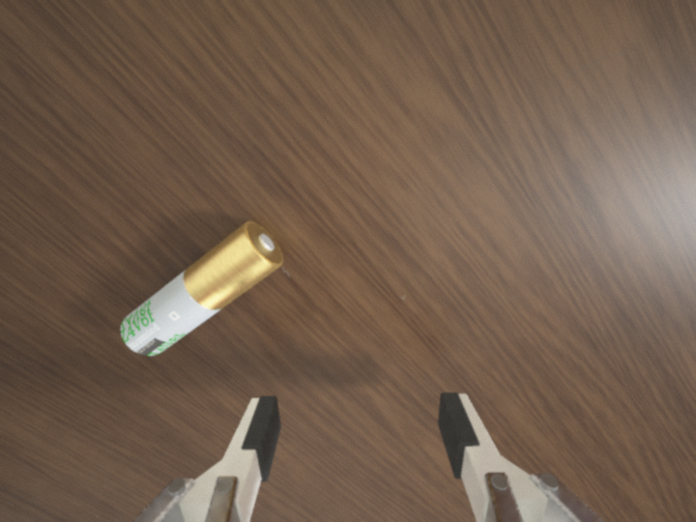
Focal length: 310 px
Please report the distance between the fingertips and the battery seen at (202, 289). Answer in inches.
around 3.2 inches
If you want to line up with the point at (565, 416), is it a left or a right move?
right
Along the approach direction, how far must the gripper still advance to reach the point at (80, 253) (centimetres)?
around 2.1 centimetres
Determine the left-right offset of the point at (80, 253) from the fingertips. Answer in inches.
left by 4.7 inches
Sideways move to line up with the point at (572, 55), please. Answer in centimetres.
right by 7.1 centimetres
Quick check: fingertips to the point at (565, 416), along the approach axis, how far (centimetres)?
around 2.2 centimetres
